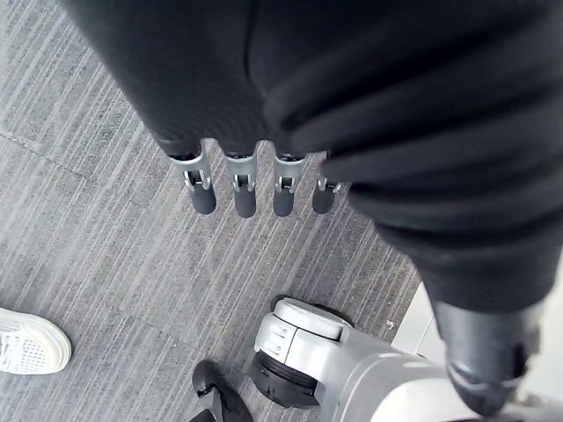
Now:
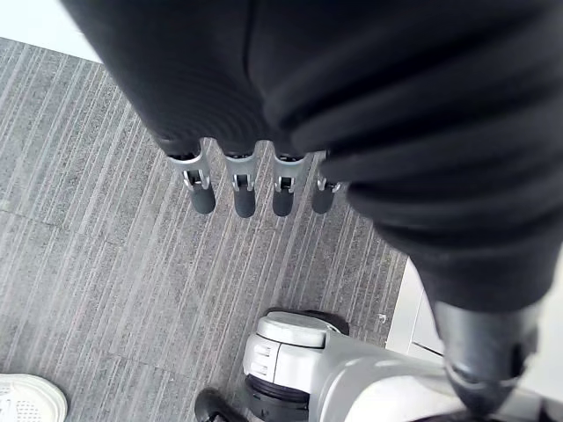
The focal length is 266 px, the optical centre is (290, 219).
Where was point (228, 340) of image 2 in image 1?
[234, 318]
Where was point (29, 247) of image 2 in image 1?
[55, 193]
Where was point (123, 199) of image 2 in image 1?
[154, 161]
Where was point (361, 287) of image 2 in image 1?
[374, 291]
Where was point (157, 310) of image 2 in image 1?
[170, 277]
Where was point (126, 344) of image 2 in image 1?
[136, 303]
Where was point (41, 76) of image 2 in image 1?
hidden
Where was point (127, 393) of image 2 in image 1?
[130, 350]
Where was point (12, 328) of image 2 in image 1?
[28, 269]
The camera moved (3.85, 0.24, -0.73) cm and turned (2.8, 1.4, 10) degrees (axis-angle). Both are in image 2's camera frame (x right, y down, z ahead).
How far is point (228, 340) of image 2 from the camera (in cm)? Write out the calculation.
In image 1: (234, 318)
Lens distortion: small
Corrected for the turn = (234, 318) rotated by (-2.8, -1.4, -10) degrees = (246, 343)
Parallax in x = 246 − 228 = 18 px
Pixels from centre = 246 − 290 = -44 px
Depth = (focal length × move right − pixels from centre × move ahead) ÷ parallax = (266 × 3.85 − (-44) × (-0.73)) ÷ 18 = (1024.1 − 32.12) ÷ 18 = 991.98 ÷ 18 = 55.1 cm
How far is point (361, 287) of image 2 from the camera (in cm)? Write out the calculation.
In image 1: (374, 291)
Lens distortion: small
Corrected for the turn = (374, 291) rotated by (-2.8, -1.4, -10) degrees = (380, 289)
Parallax in x = 380 − 361 = 19 px
Pixels from centre = 380 − 290 = 90 px
Depth = (focal length × move right − pixels from centre × move ahead) ÷ parallax = (266 × 3.85 − 90 × (-0.73)) ÷ 19 = (1024.1 − (-65.7)) ÷ 19 = 1089.8 ÷ 19 = 57.4 cm
